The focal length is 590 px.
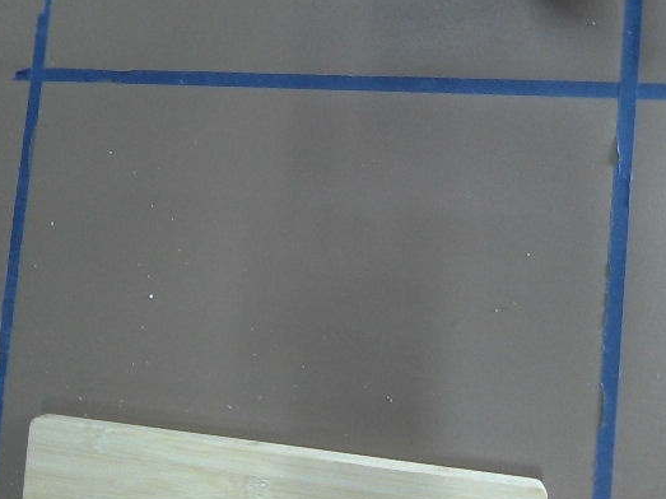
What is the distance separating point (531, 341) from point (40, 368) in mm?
333

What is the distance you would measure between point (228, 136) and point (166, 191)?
0.189ft

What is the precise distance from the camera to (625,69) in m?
0.355

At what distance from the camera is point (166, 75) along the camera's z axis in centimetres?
40.6

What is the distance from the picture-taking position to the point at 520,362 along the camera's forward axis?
36.2cm

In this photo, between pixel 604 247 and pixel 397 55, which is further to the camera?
pixel 397 55

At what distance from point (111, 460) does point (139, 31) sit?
29.3cm

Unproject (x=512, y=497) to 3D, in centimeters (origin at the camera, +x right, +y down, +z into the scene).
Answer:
(10.5, 14.5, 34.9)

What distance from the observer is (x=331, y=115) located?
0.386 m

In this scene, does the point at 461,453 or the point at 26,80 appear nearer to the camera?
the point at 461,453

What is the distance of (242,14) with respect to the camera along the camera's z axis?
398 millimetres

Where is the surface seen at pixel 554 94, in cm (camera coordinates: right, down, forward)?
(13.7, -9.6, 36.2)

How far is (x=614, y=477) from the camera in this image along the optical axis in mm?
352

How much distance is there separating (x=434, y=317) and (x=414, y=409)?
5.9cm

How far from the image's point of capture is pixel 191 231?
1.315ft

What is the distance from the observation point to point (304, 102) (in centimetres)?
38.9

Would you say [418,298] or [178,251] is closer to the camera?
[418,298]

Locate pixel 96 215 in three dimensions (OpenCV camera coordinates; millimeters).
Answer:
(-166, -24, 413)

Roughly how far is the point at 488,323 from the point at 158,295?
0.219 metres

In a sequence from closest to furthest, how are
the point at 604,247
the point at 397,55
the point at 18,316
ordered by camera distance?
the point at 604,247
the point at 397,55
the point at 18,316

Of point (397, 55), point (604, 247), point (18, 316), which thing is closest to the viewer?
point (604, 247)

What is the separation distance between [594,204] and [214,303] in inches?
9.82

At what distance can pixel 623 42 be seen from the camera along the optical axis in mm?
355
